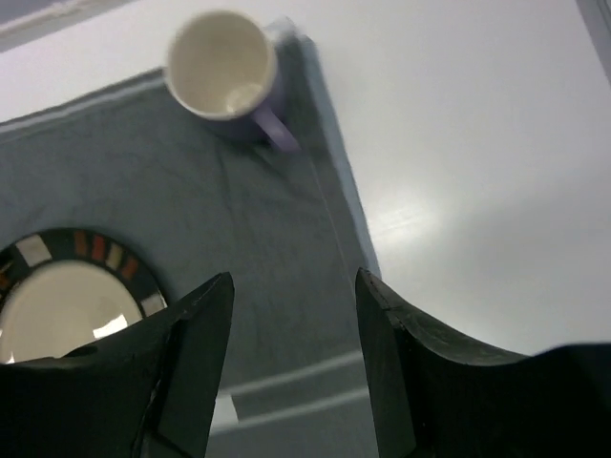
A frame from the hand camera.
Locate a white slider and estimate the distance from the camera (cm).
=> This photo doesn't show any white slider.
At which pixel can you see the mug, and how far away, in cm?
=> 224,67, 30.5 cm
